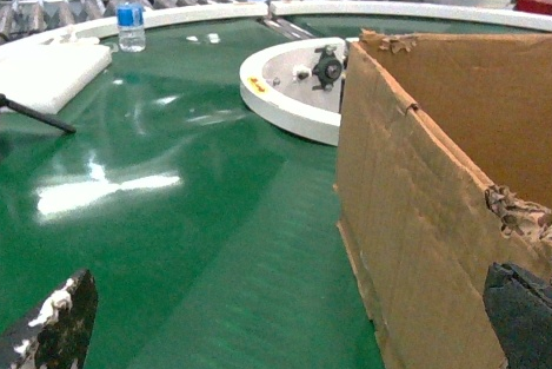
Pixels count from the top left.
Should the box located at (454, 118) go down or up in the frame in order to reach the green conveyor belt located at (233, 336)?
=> down
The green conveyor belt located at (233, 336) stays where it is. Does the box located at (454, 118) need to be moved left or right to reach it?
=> left
